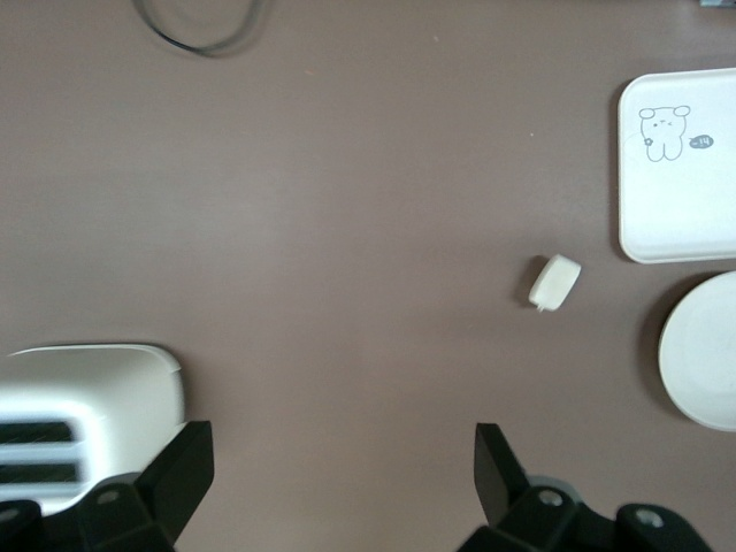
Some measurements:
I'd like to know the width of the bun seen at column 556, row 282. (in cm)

About 4 cm across.

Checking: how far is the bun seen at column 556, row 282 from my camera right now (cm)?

53 cm.

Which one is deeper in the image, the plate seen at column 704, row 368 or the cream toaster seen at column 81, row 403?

Farther: the plate

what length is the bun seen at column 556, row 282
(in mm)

Probably 70 mm.

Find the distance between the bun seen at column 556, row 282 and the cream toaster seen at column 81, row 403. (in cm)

They're about 51 cm apart.

